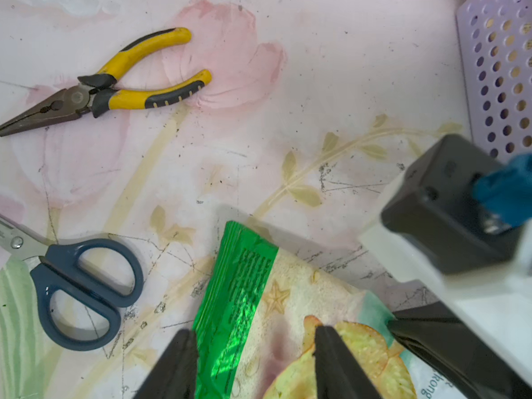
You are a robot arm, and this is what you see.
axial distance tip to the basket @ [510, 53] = 21 cm.
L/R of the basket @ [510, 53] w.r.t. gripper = Right.
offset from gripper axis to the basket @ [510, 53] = 22 cm to the right; 6 cm up.
